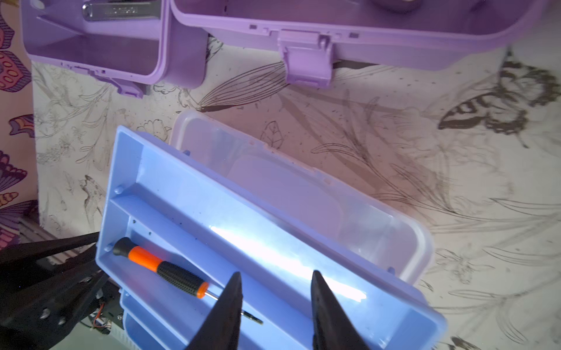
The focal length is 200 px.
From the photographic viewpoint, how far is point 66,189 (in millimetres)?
417

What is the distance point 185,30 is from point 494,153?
32.6cm

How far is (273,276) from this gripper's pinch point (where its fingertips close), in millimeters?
68

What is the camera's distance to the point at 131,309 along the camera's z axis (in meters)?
0.207

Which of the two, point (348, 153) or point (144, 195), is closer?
point (144, 195)

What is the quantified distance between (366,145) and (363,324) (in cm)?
14.9

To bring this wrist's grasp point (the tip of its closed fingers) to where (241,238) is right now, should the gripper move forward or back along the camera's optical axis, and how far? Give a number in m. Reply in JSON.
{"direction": "forward", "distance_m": 0.066}

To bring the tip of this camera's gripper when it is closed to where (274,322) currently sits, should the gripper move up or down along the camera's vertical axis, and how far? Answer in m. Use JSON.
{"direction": "down", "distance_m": 0.051}

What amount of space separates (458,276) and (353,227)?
0.344 ft

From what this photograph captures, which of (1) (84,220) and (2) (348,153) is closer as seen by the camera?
(2) (348,153)

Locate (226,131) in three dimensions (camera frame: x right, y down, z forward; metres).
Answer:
(-0.067, -0.051, 0.266)

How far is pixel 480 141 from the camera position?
0.177 metres

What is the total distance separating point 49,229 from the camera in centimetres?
46.3

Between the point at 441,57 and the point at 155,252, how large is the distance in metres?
0.292

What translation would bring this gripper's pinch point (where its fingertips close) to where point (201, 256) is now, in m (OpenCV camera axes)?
(-0.062, 0.015, 0.069)

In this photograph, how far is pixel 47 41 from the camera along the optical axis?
0.975ft

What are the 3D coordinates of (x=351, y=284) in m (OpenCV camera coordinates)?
(0.053, 0.074, 0.137)

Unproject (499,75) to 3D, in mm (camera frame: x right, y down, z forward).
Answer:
(191, -76, 168)

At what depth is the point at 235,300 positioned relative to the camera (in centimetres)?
7.8

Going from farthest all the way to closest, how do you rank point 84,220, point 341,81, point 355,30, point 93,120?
point 84,220 → point 93,120 → point 341,81 → point 355,30

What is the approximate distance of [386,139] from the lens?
0.664 ft

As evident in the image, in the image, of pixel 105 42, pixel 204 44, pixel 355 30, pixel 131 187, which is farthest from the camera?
pixel 105 42

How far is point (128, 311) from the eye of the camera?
20.9 cm

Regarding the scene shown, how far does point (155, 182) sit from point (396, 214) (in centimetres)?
24.2

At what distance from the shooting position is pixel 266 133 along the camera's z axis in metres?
0.246

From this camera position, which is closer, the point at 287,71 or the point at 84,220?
the point at 287,71

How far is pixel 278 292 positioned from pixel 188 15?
0.786ft
